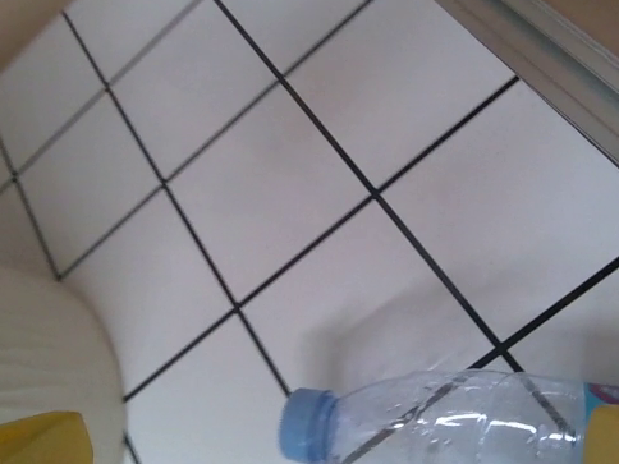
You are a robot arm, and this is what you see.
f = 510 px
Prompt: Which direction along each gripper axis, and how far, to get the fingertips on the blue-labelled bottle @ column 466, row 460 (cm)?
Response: Right by 4.9cm, down by 7.7cm, forward by 6.1cm.

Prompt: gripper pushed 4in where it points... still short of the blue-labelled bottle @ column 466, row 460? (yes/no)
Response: No.

